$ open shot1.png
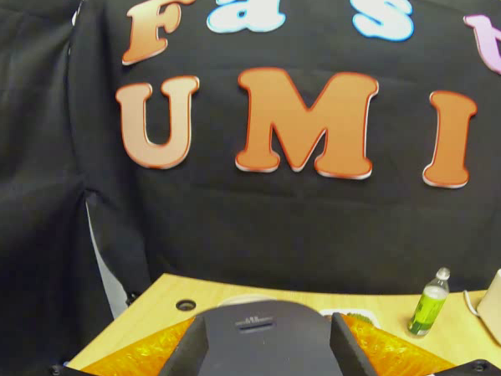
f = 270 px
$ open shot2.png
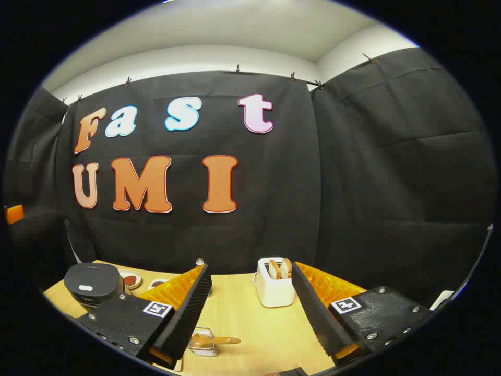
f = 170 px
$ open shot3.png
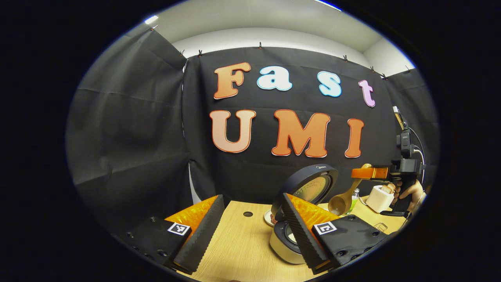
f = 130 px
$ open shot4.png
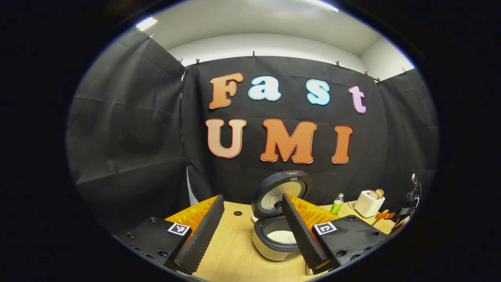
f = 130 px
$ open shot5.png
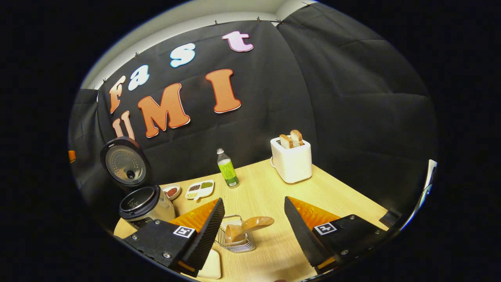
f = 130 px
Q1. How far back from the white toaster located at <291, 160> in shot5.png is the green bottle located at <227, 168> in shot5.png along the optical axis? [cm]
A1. ~11.4 cm

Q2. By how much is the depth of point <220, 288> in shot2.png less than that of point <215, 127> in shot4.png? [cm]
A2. 33.4 cm

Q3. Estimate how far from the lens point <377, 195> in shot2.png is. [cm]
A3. ~58.2 cm

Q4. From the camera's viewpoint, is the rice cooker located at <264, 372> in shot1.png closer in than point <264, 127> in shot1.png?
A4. yes

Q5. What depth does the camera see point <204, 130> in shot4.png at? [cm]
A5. ~101.4 cm

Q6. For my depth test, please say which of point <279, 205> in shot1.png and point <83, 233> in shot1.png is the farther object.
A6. point <83, 233> in shot1.png

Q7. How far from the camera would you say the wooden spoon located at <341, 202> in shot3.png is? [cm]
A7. ~25.6 cm

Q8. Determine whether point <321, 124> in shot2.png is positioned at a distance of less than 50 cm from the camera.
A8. no

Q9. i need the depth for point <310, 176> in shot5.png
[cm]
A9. ~44.8 cm

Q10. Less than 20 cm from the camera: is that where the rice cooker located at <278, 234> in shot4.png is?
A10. no

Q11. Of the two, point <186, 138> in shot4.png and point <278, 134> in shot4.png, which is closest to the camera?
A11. point <278, 134> in shot4.png

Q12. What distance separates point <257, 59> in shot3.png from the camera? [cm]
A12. ~76.6 cm

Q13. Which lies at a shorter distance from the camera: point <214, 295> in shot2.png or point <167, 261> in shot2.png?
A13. point <214, 295> in shot2.png

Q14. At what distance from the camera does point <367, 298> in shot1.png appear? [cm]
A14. ~67.2 cm

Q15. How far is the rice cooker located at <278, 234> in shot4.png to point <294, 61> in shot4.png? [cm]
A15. ~132.9 cm

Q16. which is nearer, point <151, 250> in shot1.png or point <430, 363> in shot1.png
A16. point <430, 363> in shot1.png

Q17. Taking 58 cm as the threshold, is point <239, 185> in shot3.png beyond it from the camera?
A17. yes

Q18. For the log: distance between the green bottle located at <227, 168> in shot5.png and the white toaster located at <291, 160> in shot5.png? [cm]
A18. ~27.8 cm

